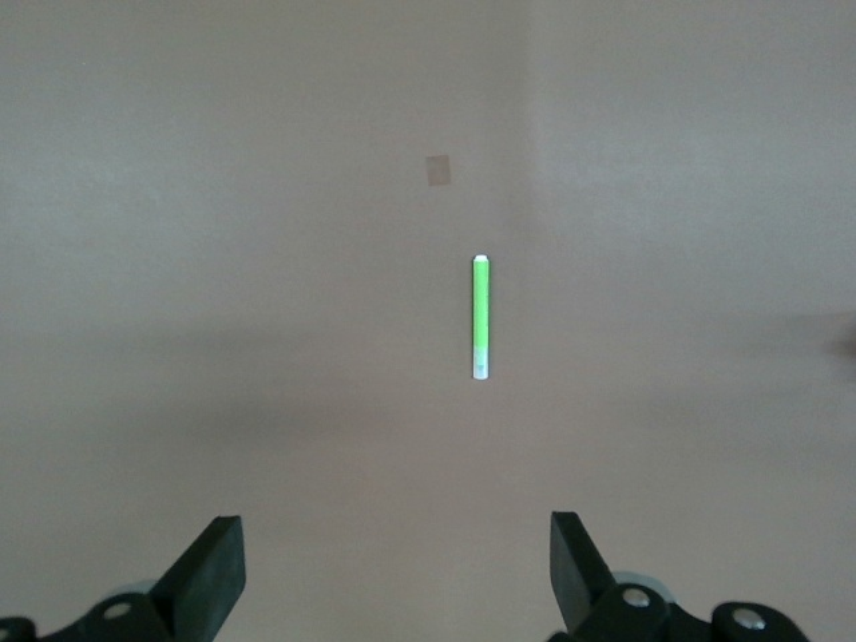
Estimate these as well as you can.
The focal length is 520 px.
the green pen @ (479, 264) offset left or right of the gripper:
6 cm to the right
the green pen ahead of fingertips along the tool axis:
39 cm
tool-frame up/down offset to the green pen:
9 cm up
